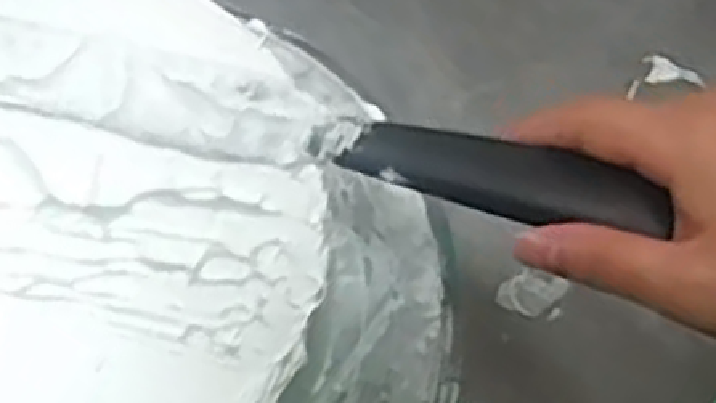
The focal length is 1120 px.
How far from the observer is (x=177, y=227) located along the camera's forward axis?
0.353m

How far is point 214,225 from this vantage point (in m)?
0.353

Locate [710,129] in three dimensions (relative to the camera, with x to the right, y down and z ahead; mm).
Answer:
(100, -21, 319)

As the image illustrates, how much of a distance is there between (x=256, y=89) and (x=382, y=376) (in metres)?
0.132

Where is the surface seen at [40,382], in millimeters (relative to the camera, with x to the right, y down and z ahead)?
(-96, 55, 340)

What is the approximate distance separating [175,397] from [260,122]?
91 millimetres

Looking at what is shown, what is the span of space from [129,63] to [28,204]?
57 millimetres

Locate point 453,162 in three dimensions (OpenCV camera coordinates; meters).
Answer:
(0.030, -0.012, 0.357)

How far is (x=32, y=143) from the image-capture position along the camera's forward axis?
364 millimetres

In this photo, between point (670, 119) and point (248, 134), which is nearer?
point (670, 119)

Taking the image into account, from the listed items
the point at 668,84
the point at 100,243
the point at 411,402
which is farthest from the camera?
the point at 668,84

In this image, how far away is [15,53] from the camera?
0.366 m

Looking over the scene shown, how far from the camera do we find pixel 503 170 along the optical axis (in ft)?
1.168

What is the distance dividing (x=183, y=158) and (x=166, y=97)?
0.069 ft

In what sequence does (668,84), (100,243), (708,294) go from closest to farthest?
(708,294)
(100,243)
(668,84)

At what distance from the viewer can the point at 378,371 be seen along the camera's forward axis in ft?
1.427

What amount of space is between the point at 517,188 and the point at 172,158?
11.1 cm

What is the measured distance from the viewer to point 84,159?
1.181 feet

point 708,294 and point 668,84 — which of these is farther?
point 668,84

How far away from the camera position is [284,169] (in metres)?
0.358

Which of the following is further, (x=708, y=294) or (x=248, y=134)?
(x=248, y=134)

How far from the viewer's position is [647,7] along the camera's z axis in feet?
2.088

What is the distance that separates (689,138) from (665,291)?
0.044 meters
